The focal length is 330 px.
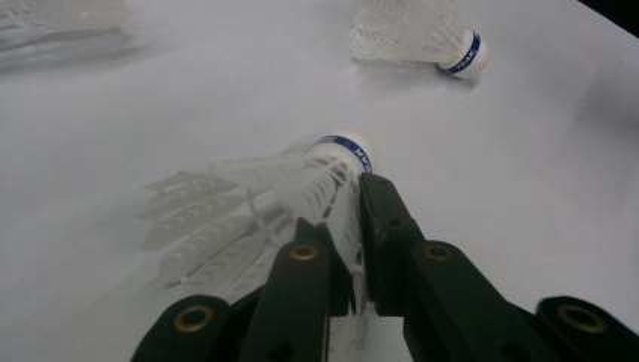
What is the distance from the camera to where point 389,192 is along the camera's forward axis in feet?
0.306

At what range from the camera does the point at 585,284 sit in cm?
14.9

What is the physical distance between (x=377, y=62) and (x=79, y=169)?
0.158 m

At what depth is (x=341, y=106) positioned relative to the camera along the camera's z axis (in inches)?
6.53

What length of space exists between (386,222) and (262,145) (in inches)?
3.05

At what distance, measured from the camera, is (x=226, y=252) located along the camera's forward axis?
9.1 cm

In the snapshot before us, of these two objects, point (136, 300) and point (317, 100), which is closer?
point (136, 300)

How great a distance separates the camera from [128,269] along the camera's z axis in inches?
3.96

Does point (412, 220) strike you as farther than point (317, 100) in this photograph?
No

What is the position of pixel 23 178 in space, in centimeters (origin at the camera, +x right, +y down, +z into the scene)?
(-9.7, -0.1, 10.6)

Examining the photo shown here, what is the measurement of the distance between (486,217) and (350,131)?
7.5 centimetres

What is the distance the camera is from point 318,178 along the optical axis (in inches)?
3.91

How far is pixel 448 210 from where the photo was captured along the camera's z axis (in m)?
0.149

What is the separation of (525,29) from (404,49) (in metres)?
0.170

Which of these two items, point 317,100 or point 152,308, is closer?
point 152,308

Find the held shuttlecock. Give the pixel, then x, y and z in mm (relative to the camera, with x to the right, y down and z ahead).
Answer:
[302,187], at (-5, 2, 98)

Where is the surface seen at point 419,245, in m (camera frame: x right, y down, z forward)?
(0.022, 0.014, 0.072)

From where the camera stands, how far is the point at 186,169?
0.370ft
